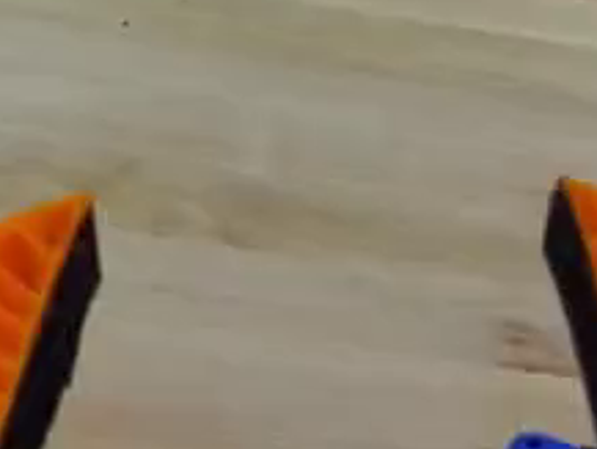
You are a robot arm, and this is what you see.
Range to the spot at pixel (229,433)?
17.1 inches from the camera.
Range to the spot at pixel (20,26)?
21.8 inches from the camera.
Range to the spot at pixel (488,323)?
19.1 inches from the camera.
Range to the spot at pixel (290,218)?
19.8 inches from the camera.
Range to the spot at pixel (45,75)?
21.0 inches from the camera.
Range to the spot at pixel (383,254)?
19.6 inches from the camera.
